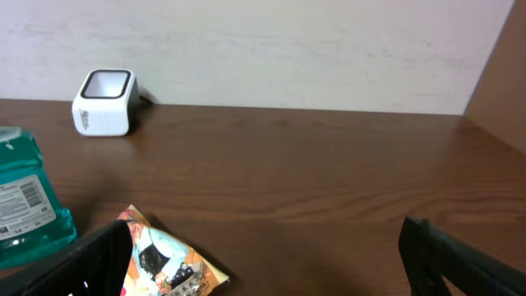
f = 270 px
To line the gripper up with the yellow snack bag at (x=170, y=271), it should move 7.3 cm to the left and 10.9 cm down.
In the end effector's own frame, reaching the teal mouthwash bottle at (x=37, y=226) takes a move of 20.7 cm to the left, 9.7 cm down and 11.8 cm forward.
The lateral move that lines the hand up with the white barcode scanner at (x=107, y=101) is 26.0 cm to the left.
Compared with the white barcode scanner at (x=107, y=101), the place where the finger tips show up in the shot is lower.
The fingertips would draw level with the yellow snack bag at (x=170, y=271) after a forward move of 8.0 cm.
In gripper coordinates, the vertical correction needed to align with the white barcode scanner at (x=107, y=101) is 4.4 cm down.
